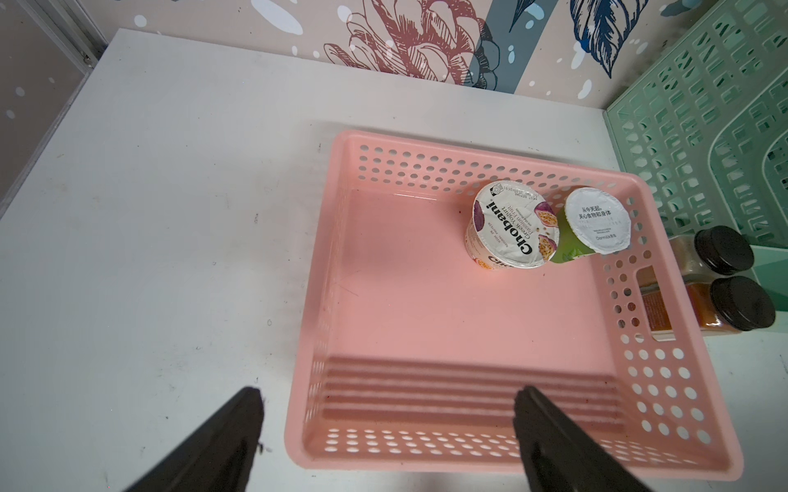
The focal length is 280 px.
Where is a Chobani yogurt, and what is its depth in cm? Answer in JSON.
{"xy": [513, 228], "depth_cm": 28.4}
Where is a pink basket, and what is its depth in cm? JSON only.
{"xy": [428, 335], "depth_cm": 28.8}
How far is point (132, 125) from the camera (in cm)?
33.4
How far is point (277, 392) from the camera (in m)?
0.254
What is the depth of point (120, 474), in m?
0.219
